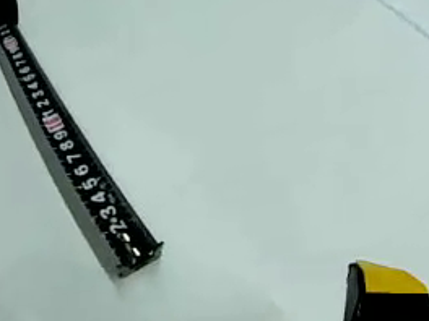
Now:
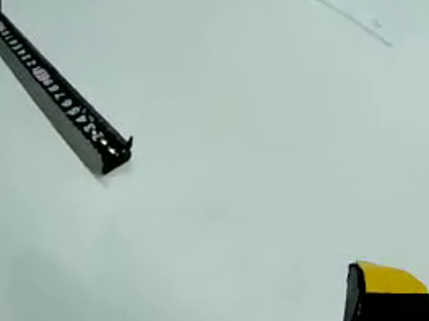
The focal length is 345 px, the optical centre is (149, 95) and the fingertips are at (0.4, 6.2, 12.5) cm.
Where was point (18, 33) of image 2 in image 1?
[33, 54]
